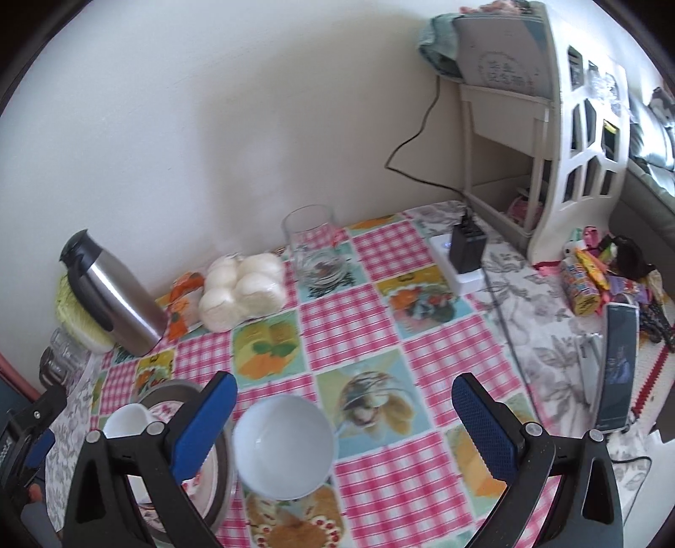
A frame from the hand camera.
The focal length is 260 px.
Which is further into the scene, pixel 136,303 or the small white bowl at 284,447?
[A] the small white bowl at 284,447 [B] pixel 136,303
B

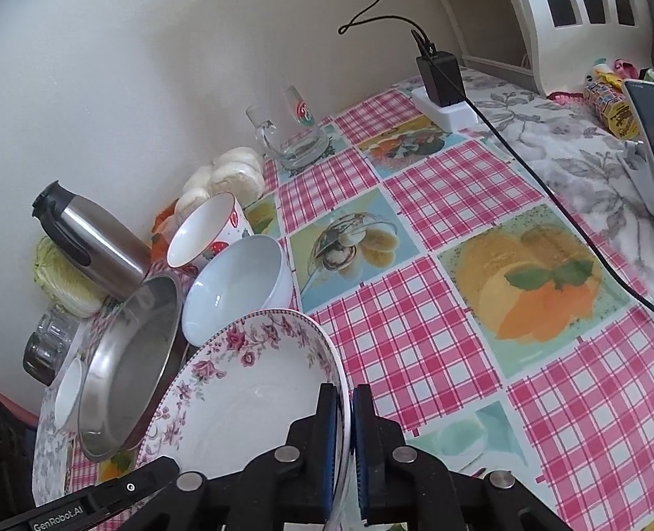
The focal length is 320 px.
Which is further into the scene, the steel thermos at 93,243 or the black charger at 440,79?
[A] the steel thermos [B] the black charger
A

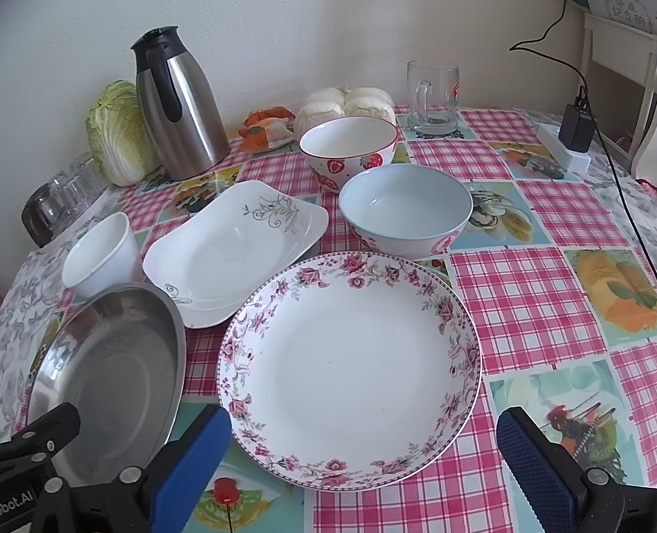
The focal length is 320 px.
Which is further into the scene, pixel 320,134 or the round flowered plate at 349,367?
[A] the round flowered plate at 349,367 [B] pixel 320,134
B

